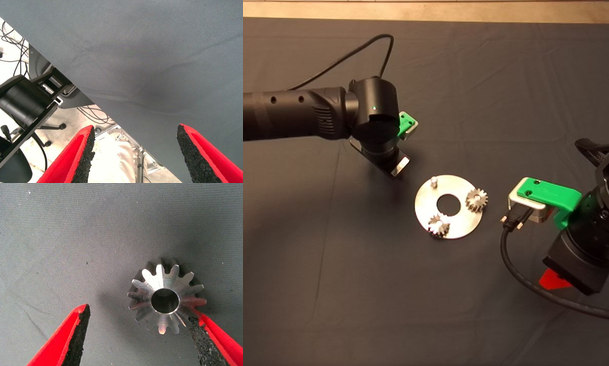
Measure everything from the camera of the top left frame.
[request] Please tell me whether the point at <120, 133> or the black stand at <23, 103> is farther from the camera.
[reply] the point at <120, 133>
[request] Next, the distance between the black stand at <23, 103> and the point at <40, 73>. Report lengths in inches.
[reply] approximately 20.2 in
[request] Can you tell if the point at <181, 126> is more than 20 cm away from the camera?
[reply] no
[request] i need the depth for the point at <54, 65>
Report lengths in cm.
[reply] approximately 25.3 cm
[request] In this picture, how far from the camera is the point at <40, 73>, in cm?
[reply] approximately 91.6 cm
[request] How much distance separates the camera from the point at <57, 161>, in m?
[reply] approximately 0.067 m
